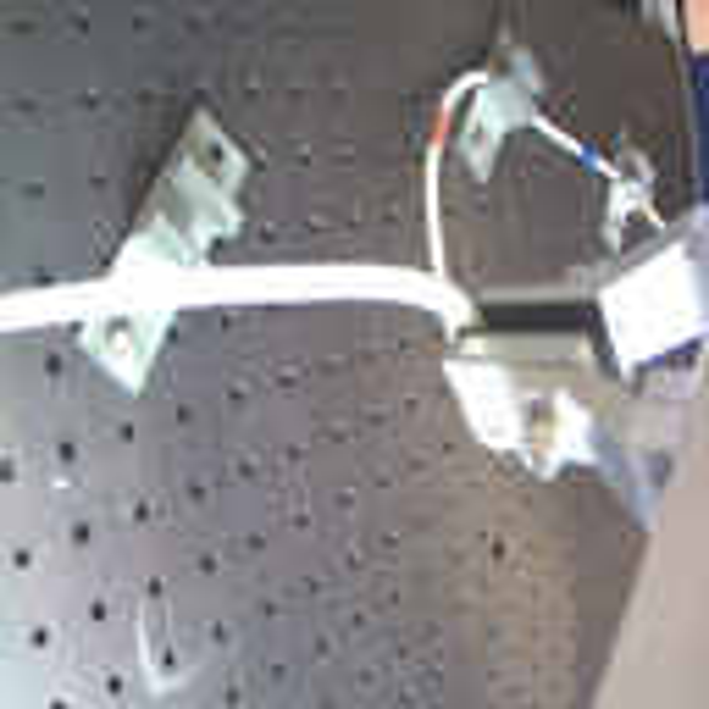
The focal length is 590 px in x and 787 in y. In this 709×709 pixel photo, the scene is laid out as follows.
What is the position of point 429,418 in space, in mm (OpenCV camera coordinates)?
(43, 24, 319)

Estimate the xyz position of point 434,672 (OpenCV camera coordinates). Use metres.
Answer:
(0.049, 0.138, 0.324)

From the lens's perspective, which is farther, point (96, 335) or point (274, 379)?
point (274, 379)

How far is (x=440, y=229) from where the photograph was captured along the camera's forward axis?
12.88 inches

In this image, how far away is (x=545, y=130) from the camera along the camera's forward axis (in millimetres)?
394

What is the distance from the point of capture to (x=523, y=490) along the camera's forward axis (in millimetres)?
372

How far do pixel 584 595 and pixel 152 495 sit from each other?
34.3cm

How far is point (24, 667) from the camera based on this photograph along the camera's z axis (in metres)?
0.189

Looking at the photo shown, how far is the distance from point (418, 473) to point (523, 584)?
0.119 meters

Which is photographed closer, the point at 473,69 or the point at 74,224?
the point at 74,224

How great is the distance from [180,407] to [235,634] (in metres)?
0.078

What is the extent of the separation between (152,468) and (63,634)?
0.200 feet

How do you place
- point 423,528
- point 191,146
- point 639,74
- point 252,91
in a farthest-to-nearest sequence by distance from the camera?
point 639,74
point 423,528
point 252,91
point 191,146

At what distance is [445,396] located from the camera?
32.8 centimetres

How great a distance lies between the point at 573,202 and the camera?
0.419 metres

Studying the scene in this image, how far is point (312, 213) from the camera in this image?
27.5 cm

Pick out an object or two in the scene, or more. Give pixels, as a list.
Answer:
- cable (307, 285)
- fixture (174, 224)

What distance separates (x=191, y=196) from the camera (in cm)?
21.1
